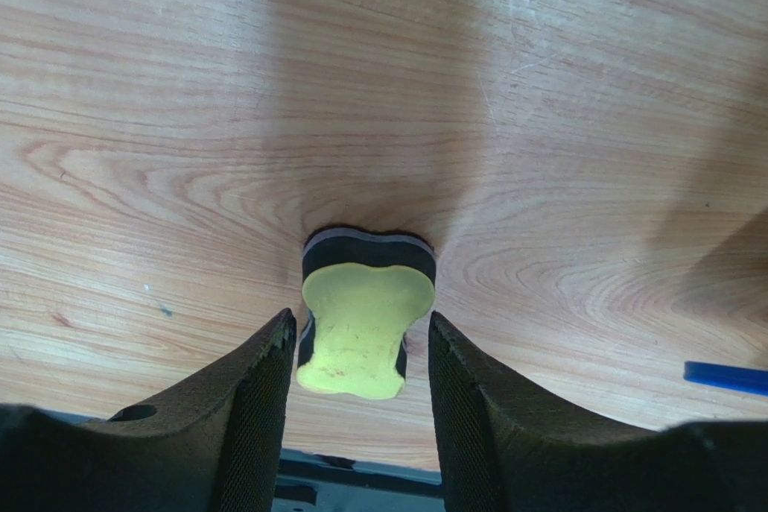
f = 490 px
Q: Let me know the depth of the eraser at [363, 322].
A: 14.6 centimetres
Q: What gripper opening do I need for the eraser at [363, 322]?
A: 3.4 centimetres
